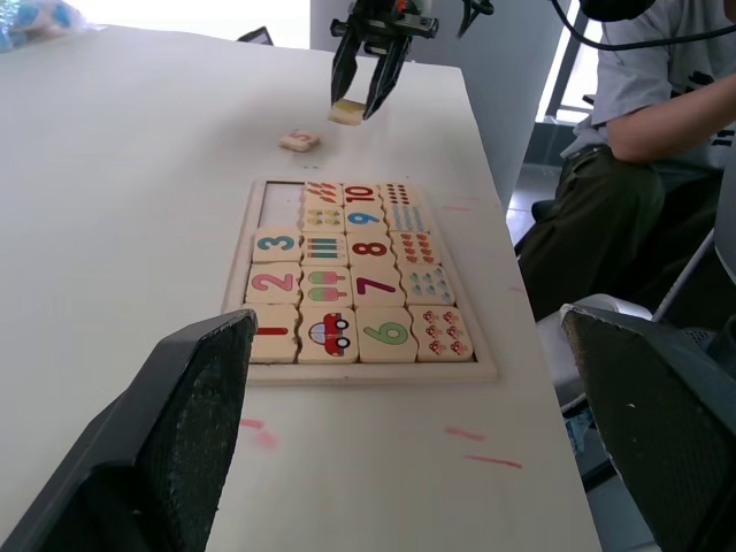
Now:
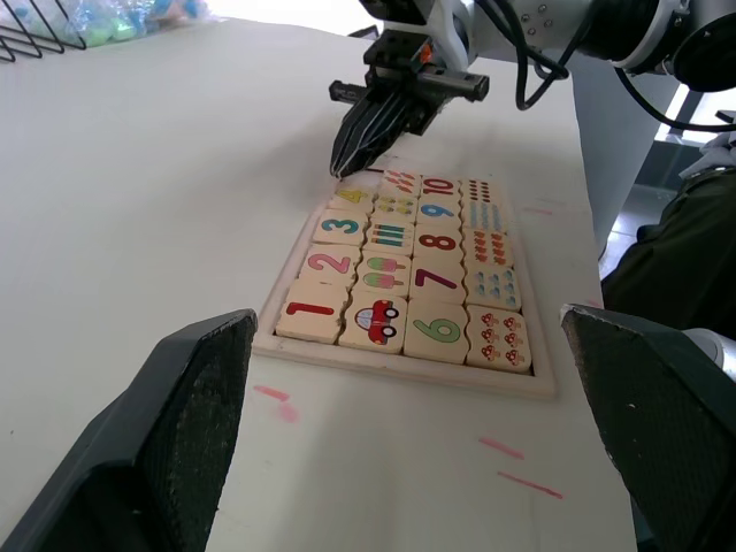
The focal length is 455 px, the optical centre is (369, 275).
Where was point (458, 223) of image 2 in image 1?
[384, 228]
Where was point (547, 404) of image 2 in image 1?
[493, 385]
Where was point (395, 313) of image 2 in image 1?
[345, 324]
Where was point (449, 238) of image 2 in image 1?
[379, 244]
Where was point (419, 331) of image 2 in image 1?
[370, 338]
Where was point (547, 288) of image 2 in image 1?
[474, 279]
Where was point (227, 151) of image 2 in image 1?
[139, 176]
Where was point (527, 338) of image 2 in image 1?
[465, 329]
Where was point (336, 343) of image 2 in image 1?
[296, 361]
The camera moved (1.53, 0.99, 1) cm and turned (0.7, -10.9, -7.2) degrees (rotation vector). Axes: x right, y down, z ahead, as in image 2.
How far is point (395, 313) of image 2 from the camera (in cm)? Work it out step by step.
Same point in image 1: (345, 324)
Lens distortion: small
Without the rotation = (345, 324) rotated by (-0.7, 10.9, 7.2) degrees = (425, 332)
Disparity in x = 425 - 395 = 30 px
Pixels from centre = 425 - 369 = 56 px
Depth = (focal length × move right - pixels from centre × move ahead) / disparity = (455 × 1.53 - 56 × 1) / 30 = (696.15 - 56) / 30 = 640.15 / 30 = 21.3 cm
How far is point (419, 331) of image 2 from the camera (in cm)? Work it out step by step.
Same point in image 1: (370, 338)
Lens distortion: small
Without the rotation = (370, 338) rotated by (-0.7, 10.9, 7.2) degrees = (449, 350)
Disparity in x = 449 - 419 = 30 px
Pixels from centre = 449 - 369 = 80 px
Depth = (focal length × move right - pixels from centre × move ahead) / disparity = (455 × 1.53 - 80 × 1) / 30 = (696.15 - 80) / 30 = 616.15 / 30 = 20.5 cm
